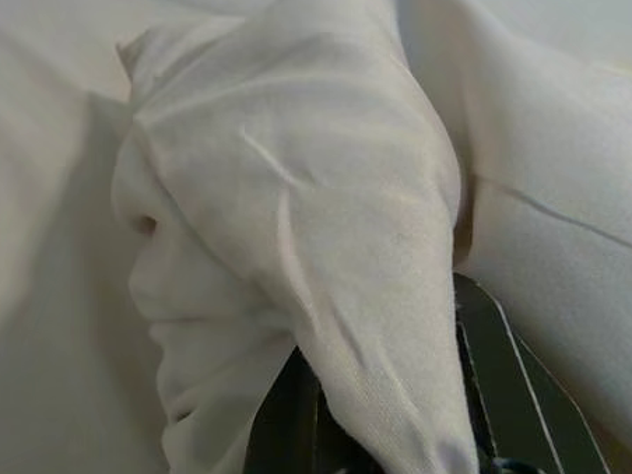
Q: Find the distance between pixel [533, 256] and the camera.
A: I'd say 8.8 cm.
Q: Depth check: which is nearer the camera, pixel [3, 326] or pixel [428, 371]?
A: Going with pixel [428, 371].
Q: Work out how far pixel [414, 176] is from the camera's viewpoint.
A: I'd say 8.6 cm.
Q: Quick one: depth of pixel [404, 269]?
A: 6.9 cm or so.
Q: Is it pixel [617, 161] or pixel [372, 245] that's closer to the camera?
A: That's pixel [372, 245].
